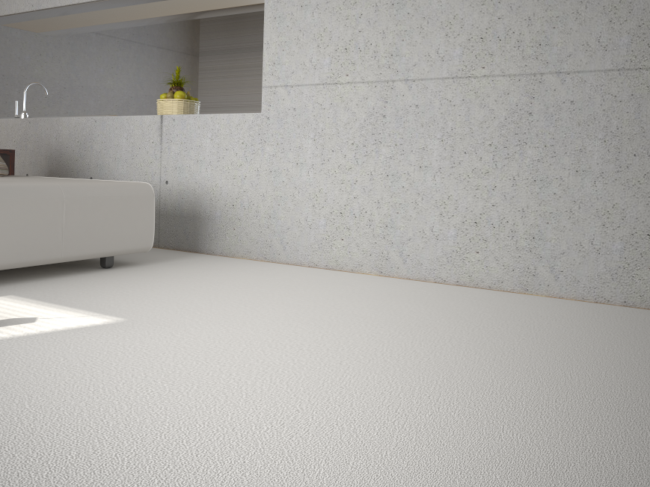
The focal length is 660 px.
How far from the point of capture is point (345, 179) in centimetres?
415

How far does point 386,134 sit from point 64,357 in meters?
2.37

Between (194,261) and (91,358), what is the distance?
2.23 m

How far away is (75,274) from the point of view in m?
3.79

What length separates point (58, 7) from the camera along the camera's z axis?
5514 millimetres

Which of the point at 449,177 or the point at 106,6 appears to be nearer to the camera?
the point at 449,177

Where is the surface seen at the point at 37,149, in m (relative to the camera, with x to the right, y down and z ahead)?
(-2.53, -0.83, 5.74)

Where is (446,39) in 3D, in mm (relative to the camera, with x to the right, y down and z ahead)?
(704, -1176, 3718)

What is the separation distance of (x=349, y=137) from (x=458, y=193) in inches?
31.0

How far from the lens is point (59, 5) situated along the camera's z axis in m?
5.47

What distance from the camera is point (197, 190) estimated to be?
15.7ft

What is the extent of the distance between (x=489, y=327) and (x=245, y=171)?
7.52ft

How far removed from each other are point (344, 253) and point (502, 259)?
1001 millimetres

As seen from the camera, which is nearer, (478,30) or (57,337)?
(57,337)

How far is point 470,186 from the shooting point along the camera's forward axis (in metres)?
3.73

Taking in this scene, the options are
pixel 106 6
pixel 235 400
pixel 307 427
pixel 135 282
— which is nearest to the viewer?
pixel 307 427

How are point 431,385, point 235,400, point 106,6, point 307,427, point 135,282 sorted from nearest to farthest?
point 307,427 < point 235,400 < point 431,385 < point 135,282 < point 106,6

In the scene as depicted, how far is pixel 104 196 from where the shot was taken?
151 inches

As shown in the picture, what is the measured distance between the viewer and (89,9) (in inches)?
218

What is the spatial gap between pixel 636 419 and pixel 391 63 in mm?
2628

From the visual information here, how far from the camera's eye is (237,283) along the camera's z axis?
3661 mm

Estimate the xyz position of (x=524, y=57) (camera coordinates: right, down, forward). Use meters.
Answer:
(1.08, -1.00, 3.50)

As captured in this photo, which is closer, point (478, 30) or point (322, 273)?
point (478, 30)
